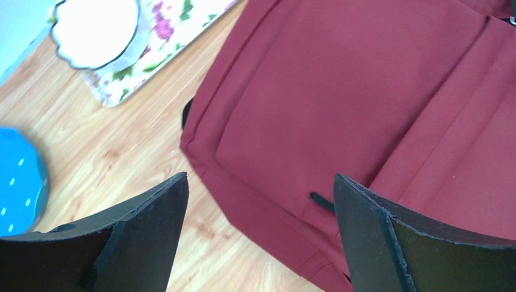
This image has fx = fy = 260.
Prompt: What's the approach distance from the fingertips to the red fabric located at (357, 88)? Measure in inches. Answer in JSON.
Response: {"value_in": 4.5}

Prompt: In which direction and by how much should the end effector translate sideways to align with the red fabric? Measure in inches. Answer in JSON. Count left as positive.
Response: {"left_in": -3.4}

